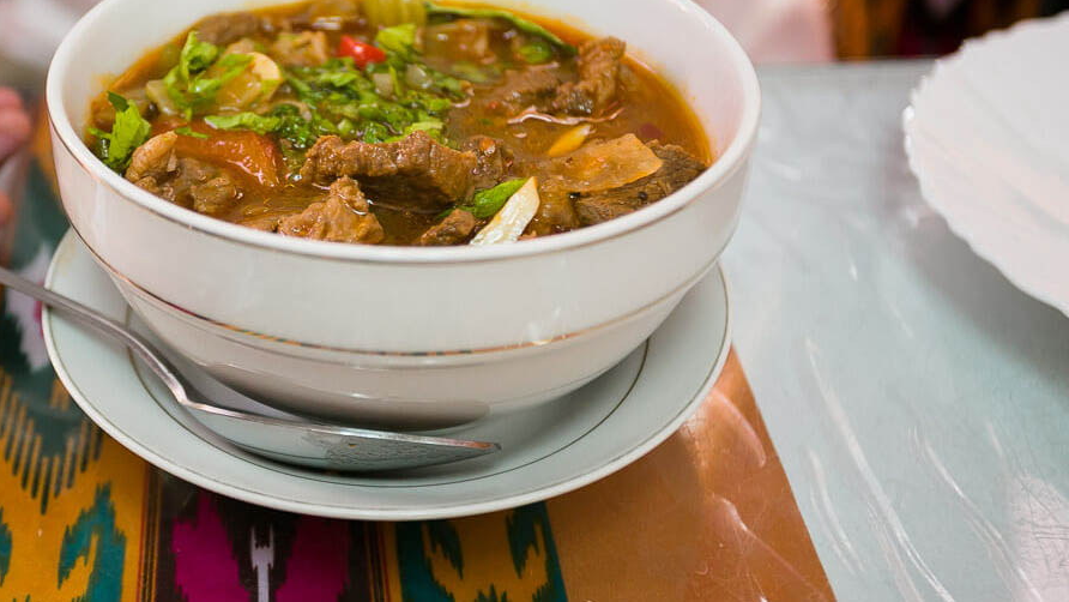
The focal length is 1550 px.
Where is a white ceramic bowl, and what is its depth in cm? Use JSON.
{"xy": [403, 294], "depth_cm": 31.7}
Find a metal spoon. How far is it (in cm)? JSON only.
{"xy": [183, 392], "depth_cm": 36.6}
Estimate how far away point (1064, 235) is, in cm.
41.3
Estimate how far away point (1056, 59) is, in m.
0.486
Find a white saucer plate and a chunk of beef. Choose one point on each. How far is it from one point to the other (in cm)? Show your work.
White saucer plate: pixel (427, 492), depth: about 34.3 cm
Chunk of beef: pixel (394, 169), depth: about 37.4 cm
Offset in the image plane: about 7.2 cm
Depth offset = 37.4 - 34.3 = 3.1 cm
Straight-line distance = sqrt(offset in the image plane^2 + depth offset^2) = sqrt(7.2^2 + 3.1^2) = 7.8 cm
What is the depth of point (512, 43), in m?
0.463
